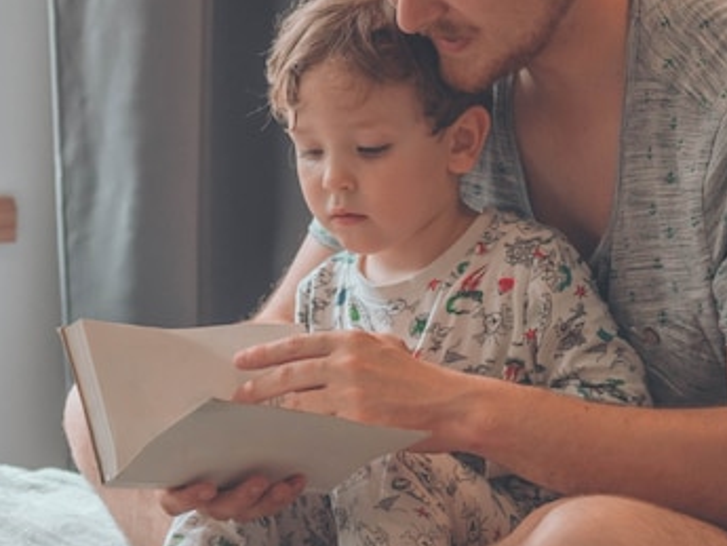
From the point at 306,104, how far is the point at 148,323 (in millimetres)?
1032

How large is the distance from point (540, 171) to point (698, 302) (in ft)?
0.84

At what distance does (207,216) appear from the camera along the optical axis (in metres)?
2.86

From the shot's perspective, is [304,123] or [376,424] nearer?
[376,424]

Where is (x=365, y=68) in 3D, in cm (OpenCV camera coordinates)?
(0, -19, 178)

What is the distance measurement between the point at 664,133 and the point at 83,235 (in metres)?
1.27

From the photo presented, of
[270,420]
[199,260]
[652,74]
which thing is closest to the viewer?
[270,420]

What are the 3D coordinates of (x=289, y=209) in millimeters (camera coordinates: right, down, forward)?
(-114, -98, 2914)

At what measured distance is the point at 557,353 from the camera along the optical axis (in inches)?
69.3

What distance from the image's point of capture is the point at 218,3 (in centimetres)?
290

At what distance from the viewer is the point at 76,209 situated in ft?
9.19

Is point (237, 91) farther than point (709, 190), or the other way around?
point (237, 91)

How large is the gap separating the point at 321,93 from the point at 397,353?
31 cm

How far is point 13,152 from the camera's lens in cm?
290

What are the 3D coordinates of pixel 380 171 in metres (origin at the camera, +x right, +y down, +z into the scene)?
(0.02, -0.10, 1.80)

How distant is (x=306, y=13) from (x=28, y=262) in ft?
3.91

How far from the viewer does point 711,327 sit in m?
1.72

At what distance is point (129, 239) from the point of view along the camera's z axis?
2774 millimetres

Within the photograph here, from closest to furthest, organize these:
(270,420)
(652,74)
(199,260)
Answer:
(270,420)
(652,74)
(199,260)

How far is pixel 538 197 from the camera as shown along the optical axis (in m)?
1.91

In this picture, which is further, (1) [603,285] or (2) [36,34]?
(2) [36,34]

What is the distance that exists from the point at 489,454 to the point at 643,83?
1.30 feet

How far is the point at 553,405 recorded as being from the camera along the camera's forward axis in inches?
63.6
